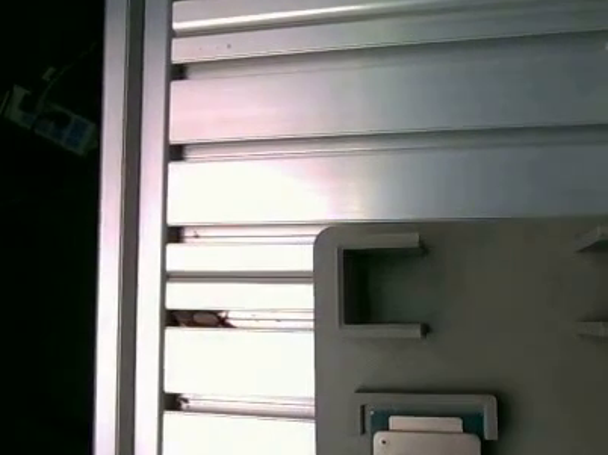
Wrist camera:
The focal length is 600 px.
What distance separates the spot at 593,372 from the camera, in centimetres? 22.1 centimetres
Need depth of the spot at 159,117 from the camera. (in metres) 0.281 metres
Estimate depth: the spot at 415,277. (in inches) 9.7 inches
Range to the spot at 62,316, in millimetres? 1209 millimetres
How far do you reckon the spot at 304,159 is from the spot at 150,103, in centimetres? 7.7 centimetres
